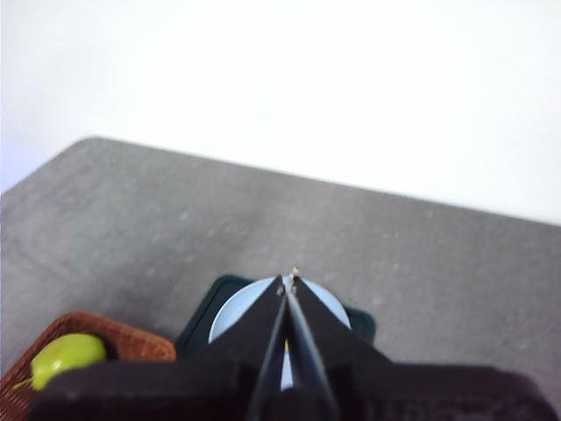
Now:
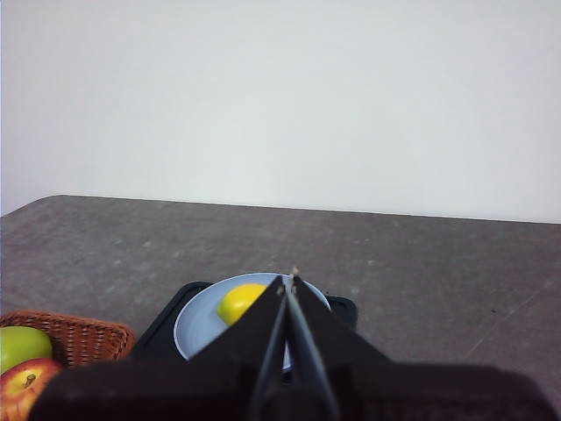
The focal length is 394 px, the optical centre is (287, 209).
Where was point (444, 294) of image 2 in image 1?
[463, 316]
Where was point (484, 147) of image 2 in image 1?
[540, 151]
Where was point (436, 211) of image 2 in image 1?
[474, 203]
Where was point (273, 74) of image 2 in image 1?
[316, 45]
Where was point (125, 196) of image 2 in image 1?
[160, 146]
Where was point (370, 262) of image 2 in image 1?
[396, 266]
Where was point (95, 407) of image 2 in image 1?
on the gripper
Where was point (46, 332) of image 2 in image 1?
[100, 334]
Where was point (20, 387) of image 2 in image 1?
hidden
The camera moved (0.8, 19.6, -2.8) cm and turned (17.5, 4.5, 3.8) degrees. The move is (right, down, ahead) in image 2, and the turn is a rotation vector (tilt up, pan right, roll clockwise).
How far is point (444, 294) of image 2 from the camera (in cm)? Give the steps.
In image 1: (463, 316)
Lens distortion: small
Corrected for the turn = (463, 316) rotated by (-17.5, -4.5, -3.8) degrees = (460, 442)
Parallax in y = 442 − 294 = 148 px
Pixels from centre = 442 − 209 = 233 px
Depth = (focal length × move down − pixels from centre × move ahead) ÷ parallax = (394 × 19.6 − 233 × (-2.8)) ÷ 148 = (7722.4 − (-652.4)) ÷ 148 = 8374.8 ÷ 148 = 56.6 cm
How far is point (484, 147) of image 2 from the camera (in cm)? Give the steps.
In image 1: (540, 151)
Lens distortion: small
Corrected for the turn = (540, 151) rotated by (-17.5, -4.5, -3.8) degrees = (497, 257)
Parallax in y = 257 − 147 = 110 px
Pixels from centre = 257 − 209 = 48 px
Depth = (focal length × move down − pixels from centre × move ahead) ÷ parallax = (394 × 19.6 − 48 × (-2.8)) ÷ 110 = (7722.4 − (-134.4)) ÷ 110 = 7856.8 ÷ 110 = 71.4 cm
